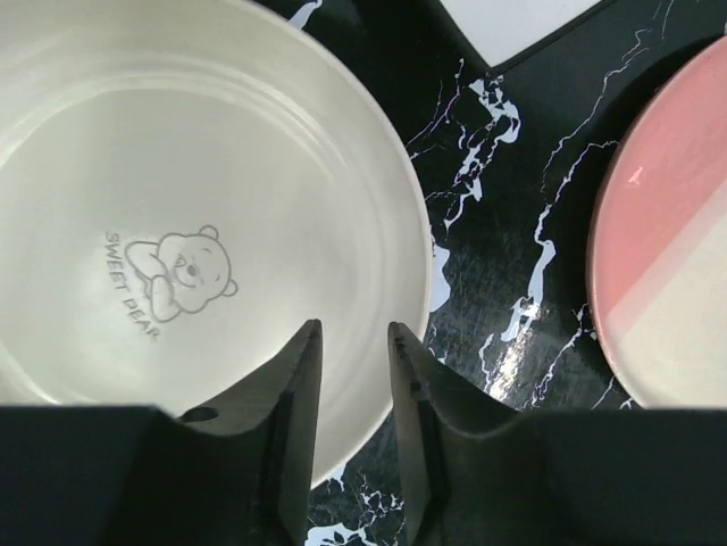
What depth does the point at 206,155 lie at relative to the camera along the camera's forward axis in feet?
0.547

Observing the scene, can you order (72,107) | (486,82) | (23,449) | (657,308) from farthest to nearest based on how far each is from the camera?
(657,308)
(486,82)
(72,107)
(23,449)

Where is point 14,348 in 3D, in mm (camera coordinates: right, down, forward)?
(-133, 27, 166)

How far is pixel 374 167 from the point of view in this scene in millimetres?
162

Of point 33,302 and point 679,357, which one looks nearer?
point 33,302

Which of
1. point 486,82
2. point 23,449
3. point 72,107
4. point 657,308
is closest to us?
point 23,449

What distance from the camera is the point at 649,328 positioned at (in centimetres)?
21.7

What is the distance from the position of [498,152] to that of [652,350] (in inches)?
5.03

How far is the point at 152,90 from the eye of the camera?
0.517ft

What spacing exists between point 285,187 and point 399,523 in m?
0.178

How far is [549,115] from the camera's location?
0.647ft

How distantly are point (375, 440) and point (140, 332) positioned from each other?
0.386ft

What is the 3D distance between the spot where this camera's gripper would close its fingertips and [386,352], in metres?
0.028

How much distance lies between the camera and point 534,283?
212 mm

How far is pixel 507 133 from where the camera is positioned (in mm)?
196

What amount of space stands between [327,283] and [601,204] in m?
0.125

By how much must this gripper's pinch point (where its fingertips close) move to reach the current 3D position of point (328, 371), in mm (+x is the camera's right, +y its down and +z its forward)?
(-13, 20, 34)

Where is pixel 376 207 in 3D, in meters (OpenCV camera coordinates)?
(0.004, -0.026, 0.168)

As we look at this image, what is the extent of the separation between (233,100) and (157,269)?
0.232ft

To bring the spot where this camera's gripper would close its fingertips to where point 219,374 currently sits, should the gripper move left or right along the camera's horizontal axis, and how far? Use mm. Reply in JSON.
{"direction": "left", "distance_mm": 58}

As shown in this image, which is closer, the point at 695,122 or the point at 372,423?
the point at 372,423

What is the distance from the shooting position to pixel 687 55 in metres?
0.201

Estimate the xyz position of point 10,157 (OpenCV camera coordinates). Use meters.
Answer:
(-0.125, -0.042, 0.155)

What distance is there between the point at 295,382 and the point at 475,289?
13.4cm

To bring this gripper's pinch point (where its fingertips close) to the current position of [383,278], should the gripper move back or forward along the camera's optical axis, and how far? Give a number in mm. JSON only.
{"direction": "forward", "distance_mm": 24}

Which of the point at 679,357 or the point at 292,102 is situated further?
the point at 679,357

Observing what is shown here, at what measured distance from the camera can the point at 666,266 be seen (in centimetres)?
21.2
